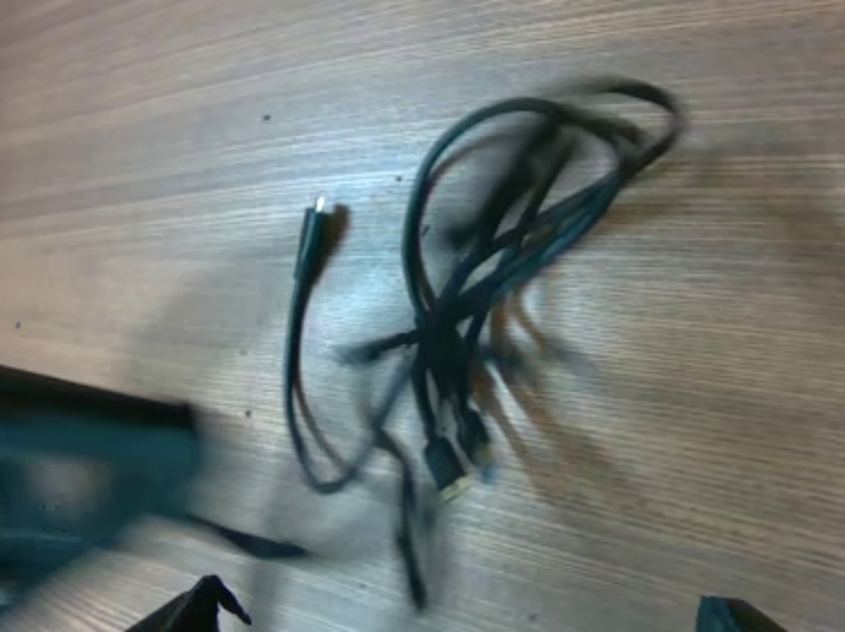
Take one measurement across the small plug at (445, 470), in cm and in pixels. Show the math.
Actual size ≈ 2.6 cm
Edges: (433, 442), (457, 494)
Apparent size = √((457 − 433)² + (494 − 442)²) = 57 px
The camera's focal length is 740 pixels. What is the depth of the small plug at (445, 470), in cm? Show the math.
Depth = focal length × actual size ÷ apparent size = 740 × 2.6 ÷ 57 = 33.8 cm
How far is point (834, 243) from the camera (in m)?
0.27
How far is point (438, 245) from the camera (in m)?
0.35
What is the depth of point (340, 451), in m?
0.37
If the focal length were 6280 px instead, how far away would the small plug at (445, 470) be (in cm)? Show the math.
Depth = focal length × actual size ÷ apparent size = 6280 × 2.6 ÷ 57 = 286.5 cm
